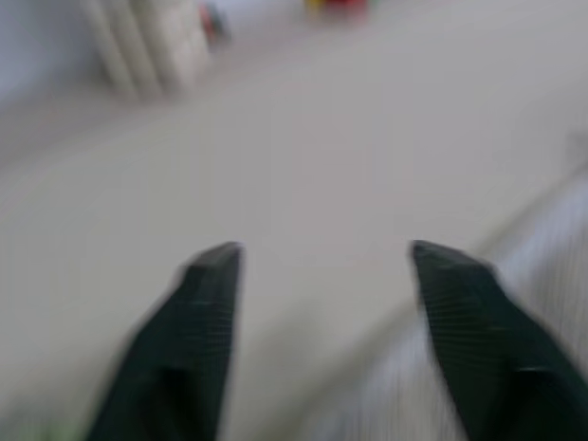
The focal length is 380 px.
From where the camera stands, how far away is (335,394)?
0.130 meters

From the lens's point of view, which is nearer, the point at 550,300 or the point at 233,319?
the point at 233,319

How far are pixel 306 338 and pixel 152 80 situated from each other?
0.319m

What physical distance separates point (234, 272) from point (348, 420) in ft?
0.227

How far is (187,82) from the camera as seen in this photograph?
37.7cm

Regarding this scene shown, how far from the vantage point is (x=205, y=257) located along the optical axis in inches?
3.43

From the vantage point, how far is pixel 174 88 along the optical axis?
1.206 feet

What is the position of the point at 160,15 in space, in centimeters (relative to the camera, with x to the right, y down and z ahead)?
(-12.4, -19.1, 34.0)

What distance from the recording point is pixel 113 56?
35.5 cm

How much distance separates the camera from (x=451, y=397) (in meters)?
0.078

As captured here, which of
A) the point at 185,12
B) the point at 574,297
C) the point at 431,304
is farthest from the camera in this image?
the point at 185,12

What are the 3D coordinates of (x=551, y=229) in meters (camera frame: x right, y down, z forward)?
(0.121, 0.004, 0.173)

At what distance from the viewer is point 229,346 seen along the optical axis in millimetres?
84

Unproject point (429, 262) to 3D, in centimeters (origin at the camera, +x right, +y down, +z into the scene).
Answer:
(3.4, 1.1, 9.3)

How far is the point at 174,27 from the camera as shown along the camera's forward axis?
0.359 m

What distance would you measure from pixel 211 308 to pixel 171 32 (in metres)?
0.360

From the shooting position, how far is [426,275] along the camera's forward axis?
0.312 feet

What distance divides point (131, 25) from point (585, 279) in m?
0.383

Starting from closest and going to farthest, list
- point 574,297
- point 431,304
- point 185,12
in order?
point 431,304 → point 574,297 → point 185,12

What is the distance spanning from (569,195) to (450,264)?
153 mm

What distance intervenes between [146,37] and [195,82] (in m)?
0.066

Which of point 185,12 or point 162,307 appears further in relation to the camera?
point 185,12
